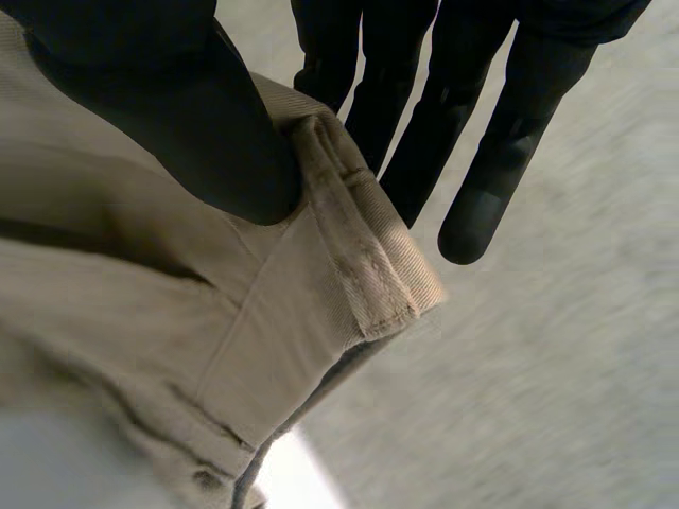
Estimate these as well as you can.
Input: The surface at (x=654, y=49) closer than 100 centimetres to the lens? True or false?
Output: true
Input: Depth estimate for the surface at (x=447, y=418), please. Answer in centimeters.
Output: Depth: 67.1 centimetres.
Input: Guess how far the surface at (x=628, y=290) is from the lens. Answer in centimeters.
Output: I'd estimate 64.0 centimetres.
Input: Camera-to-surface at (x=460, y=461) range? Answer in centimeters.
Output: Approximately 66.4 centimetres.
